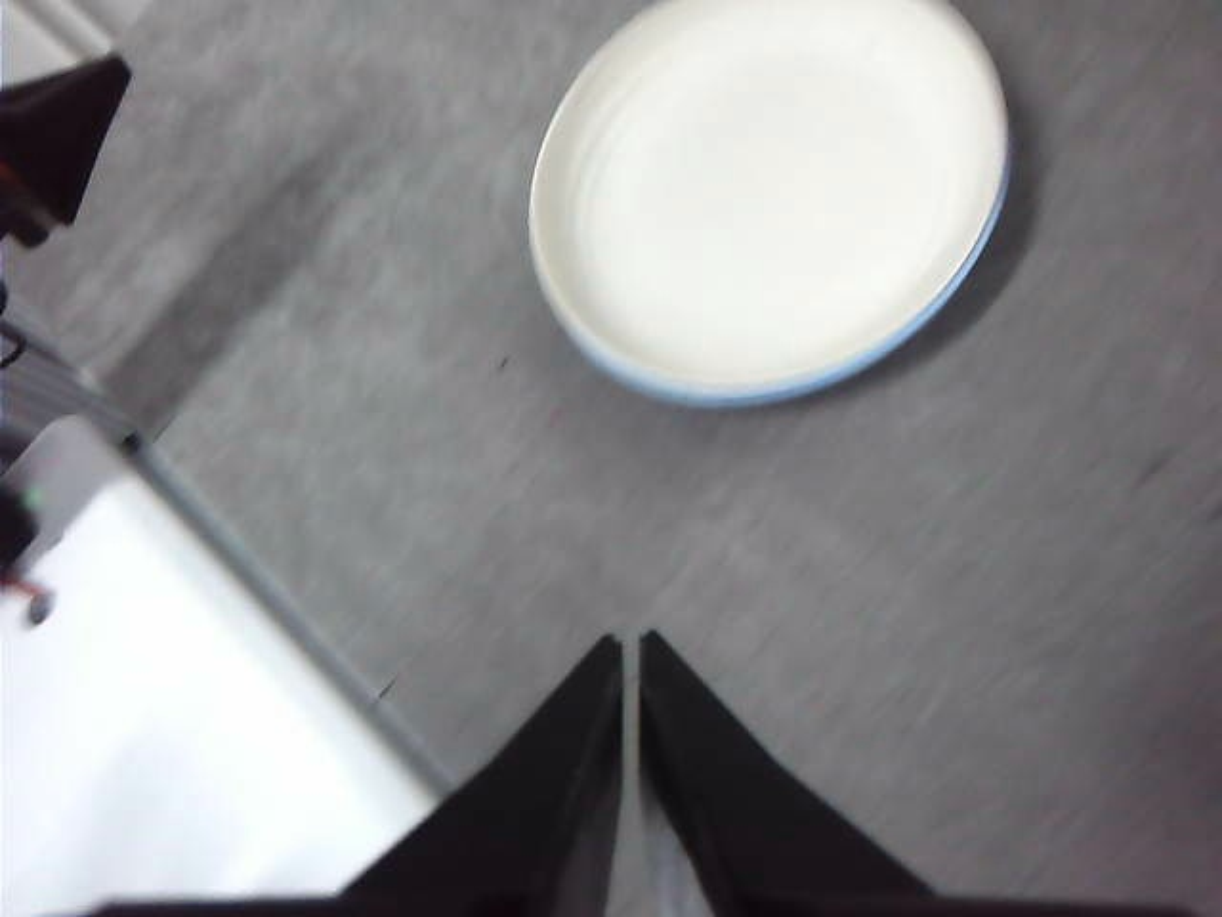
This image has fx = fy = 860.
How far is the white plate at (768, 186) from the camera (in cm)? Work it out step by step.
True size ≈ 20.7 cm
Edge pixels: (529, 203), (1003, 203)
Size in the image = 1003 - 529 = 474 px
Distance from the camera = focal length · true size / size in the image = 860 · 20.7 / 474 = 37.6 cm
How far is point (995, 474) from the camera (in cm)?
32.1
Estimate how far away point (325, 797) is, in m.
0.363
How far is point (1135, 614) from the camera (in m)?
0.290
